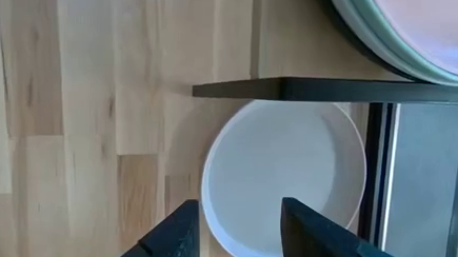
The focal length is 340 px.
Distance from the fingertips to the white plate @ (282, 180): 26.8 centimeters.
